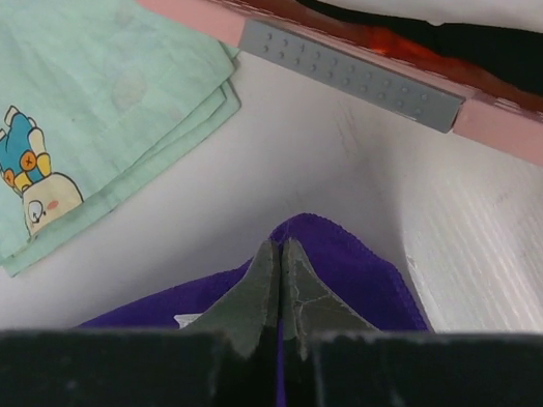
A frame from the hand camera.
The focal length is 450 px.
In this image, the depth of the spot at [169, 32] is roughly 261 mm.
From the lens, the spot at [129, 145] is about 291 mm away.
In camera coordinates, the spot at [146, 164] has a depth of 294 mm.
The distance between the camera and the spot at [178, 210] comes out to 294 mm.
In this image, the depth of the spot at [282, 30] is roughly 154 mm.
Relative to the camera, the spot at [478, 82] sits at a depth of 185 mm.
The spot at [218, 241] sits 285 mm from the camera.
